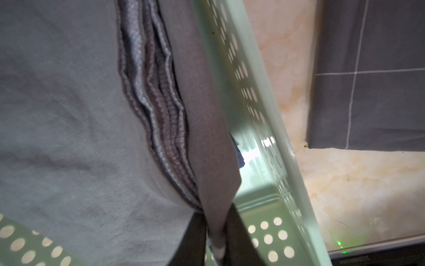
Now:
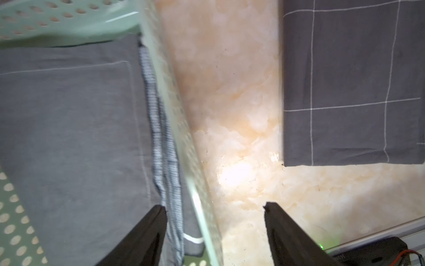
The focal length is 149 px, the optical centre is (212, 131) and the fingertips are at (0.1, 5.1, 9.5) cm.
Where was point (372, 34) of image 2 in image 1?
out of view
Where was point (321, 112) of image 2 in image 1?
[370, 78]
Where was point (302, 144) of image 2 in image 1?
[336, 121]
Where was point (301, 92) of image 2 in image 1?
[345, 46]
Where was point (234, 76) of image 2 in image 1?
[252, 26]
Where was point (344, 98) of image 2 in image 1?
[408, 57]
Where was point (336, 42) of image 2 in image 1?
out of view
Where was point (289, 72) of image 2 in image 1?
[330, 19]
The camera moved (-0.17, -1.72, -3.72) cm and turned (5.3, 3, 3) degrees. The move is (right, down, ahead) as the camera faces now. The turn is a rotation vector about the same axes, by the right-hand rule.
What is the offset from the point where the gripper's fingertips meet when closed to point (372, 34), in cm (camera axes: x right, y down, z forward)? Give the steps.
Match in image 1: out of view, so can't triangulate
Depth ~ 16.5 cm
Right of the camera ~ 17.9 cm
Down from the camera ~ -10.1 cm
Offset = (right, down, depth) - fingertips = (17.9, -10.1, 16.5) - (0.1, 5.1, 9.5) = (17.8, -15.2, 7.0) cm
Between the fingers? no
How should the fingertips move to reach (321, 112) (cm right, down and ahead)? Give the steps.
Match in image 1: (370, 78)
Lens distortion: small
Without the rotation = (370, 78) rotated by (-5.3, -3, -3) degrees = (348, 88)
Disparity in x = 348 - 321 = 27 px
Pixels from centre = 348 - 212 = 136 px
Depth = (focal length * move right - pixels from centre * move ahead) / disparity = (149 * (-0.17) - 136 * (-3.72)) / 27 = (-25.33 - (-505.92)) / 27 = 480.59 / 27 = 17.8 cm
Right of the camera ~ 13.1 cm
Down from the camera ~ -2.1 cm
Offset = (right, down, depth) - fingertips = (13.1, -2.1, 17.8) - (0.1, 5.1, 9.5) = (13.0, -7.2, 8.3) cm
Between the fingers? no
